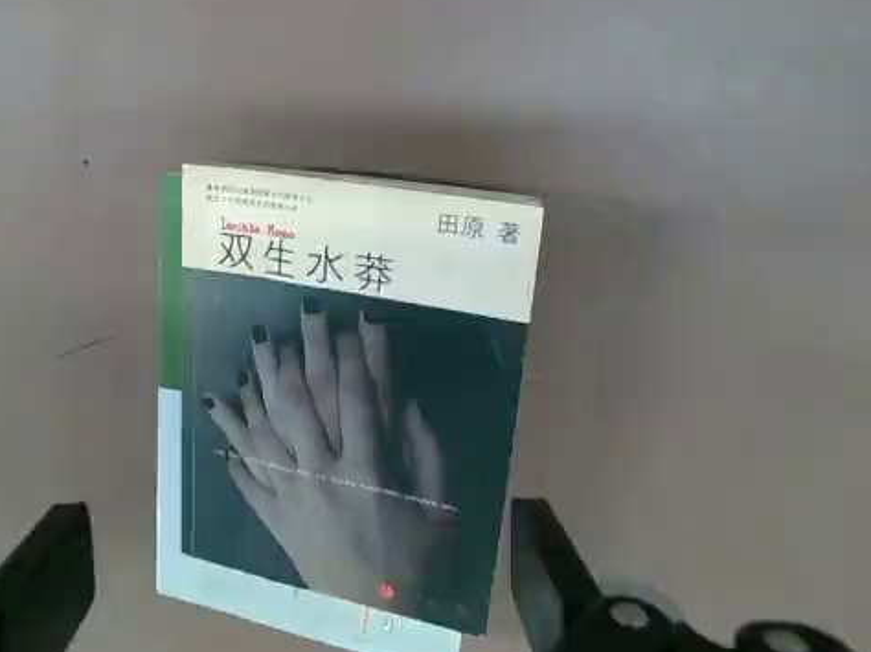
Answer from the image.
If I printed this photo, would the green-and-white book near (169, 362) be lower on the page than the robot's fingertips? No
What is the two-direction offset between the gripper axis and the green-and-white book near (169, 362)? Left: 8.4 cm, then down: 2.6 cm
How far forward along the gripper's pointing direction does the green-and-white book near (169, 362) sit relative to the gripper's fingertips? 21.1 cm
